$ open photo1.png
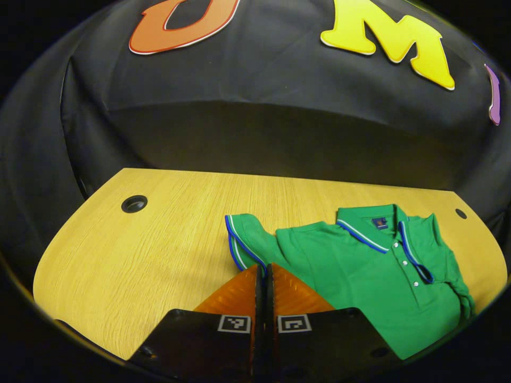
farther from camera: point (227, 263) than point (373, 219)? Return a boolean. False
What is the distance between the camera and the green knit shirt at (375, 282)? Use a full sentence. Judging by eye, the green knit shirt at (375, 282) is 14.8 cm from the camera.
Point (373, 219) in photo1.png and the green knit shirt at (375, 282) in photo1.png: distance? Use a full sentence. In the real scene, point (373, 219) in photo1.png and the green knit shirt at (375, 282) in photo1.png are separated by 14.3 cm, point to point.
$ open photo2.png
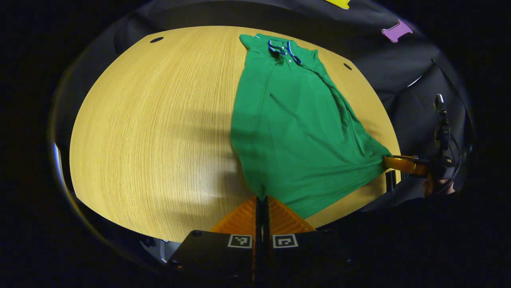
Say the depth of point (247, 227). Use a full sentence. The picture puts point (247, 227) at a depth of 8.6 cm.
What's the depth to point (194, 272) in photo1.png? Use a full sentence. Relative to the camera, point (194, 272) in photo1.png sits at a depth of 18.5 cm.
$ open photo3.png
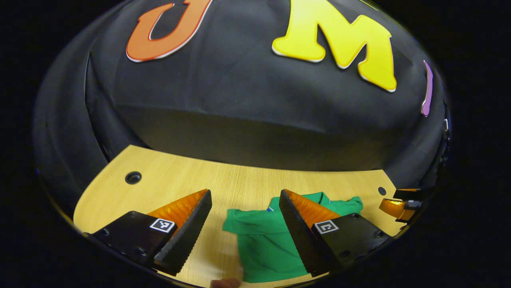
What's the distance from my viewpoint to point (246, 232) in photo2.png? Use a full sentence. The z-distance from the camera to point (246, 232) in photo2.png is 7.9 cm.
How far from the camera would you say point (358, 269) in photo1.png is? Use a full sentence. The depth at point (358, 269) in photo1.png is 17.0 cm.
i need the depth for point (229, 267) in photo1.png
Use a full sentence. The z-distance from the camera to point (229, 267) in photo1.png is 19.5 cm.
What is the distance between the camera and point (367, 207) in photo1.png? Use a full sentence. The range from the camera to point (367, 207) in photo1.png is 27.8 cm.
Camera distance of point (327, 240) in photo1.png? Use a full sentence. Judging by eye, point (327, 240) in photo1.png is 21.5 cm from the camera.
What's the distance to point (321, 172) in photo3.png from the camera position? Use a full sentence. Point (321, 172) in photo3.png sits 38.4 cm from the camera.
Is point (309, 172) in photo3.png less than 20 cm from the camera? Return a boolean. False
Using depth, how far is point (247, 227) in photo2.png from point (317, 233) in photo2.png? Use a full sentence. The distance from point (247, 227) in photo2.png to point (317, 233) in photo2.png is 5.6 cm.
